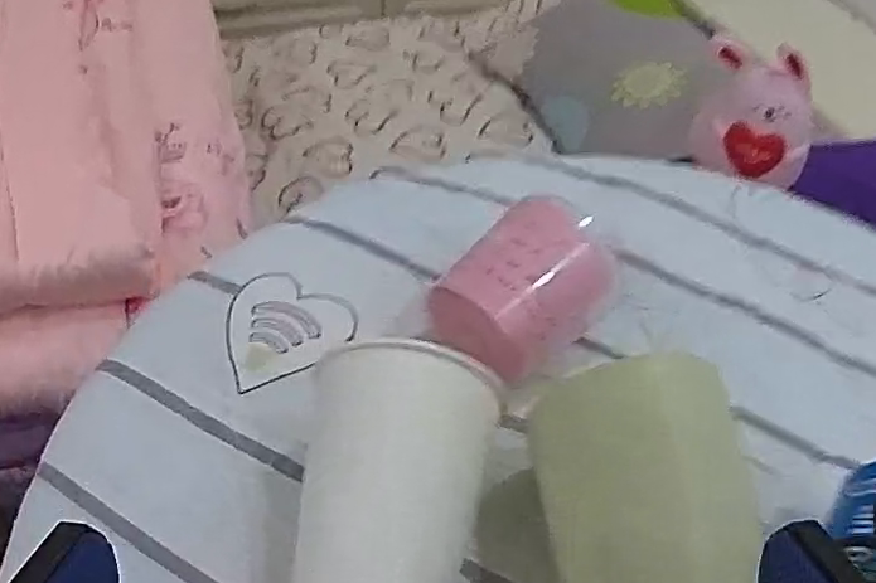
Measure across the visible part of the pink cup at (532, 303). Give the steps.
Actual span ≈ 5.9 cm
Endpoints: (473, 244), (570, 341)
Apparent span = √((570 - 473)² + (341 - 244)²) = 137 px
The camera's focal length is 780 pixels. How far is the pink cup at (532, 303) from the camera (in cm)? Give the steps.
Depth = focal length · actual span / apparent span = 780 · 5.9 / 137 = 33.6 cm
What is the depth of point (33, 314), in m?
0.679
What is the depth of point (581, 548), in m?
0.241
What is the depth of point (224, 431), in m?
0.315
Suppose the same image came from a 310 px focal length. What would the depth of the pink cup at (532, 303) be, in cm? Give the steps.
Depth = focal length · actual span / apparent span = 310 · 5.9 / 137 = 13.4 cm
